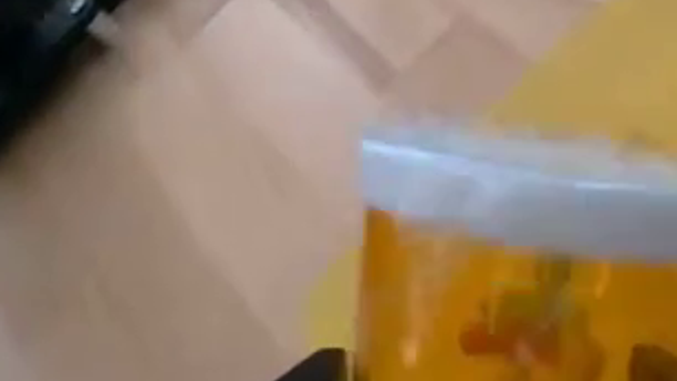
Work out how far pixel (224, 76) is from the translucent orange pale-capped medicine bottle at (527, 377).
11.7in
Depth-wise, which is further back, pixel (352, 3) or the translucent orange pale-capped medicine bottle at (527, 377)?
Pixel (352, 3)
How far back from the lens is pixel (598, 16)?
10.8in
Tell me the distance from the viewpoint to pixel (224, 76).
14.0in
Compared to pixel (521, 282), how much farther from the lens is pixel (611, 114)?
7.0in
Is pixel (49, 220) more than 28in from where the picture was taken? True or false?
False
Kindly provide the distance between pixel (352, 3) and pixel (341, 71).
1.5in
